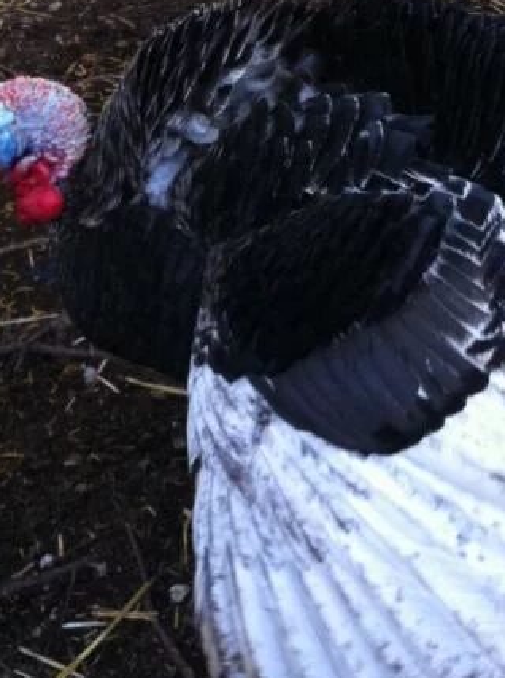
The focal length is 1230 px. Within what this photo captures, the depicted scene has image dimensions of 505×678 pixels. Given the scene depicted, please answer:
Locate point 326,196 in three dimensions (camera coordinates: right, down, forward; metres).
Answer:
(0.13, -0.25, 2.11)

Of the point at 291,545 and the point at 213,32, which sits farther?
the point at 213,32

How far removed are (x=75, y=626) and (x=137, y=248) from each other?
0.78 metres

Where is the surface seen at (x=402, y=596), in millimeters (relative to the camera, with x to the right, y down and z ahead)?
(212, 360, 1760)

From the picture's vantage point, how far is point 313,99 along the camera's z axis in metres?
2.21

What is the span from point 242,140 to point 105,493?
95 centimetres

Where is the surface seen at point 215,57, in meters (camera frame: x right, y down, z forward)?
(-0.08, -0.56, 2.45)

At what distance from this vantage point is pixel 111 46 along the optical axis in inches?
158

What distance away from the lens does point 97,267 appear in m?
2.54

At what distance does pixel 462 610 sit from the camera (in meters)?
1.77

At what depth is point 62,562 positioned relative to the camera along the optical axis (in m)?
2.69

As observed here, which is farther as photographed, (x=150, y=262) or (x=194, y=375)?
(x=150, y=262)

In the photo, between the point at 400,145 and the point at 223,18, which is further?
the point at 223,18

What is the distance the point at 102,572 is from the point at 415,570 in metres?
1.07

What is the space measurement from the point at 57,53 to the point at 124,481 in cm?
175

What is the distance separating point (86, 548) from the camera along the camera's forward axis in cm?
271

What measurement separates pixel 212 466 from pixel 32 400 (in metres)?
1.24

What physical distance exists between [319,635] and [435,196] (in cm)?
70

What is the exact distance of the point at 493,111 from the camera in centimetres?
232

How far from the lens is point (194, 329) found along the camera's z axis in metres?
2.30

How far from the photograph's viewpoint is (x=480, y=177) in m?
2.33
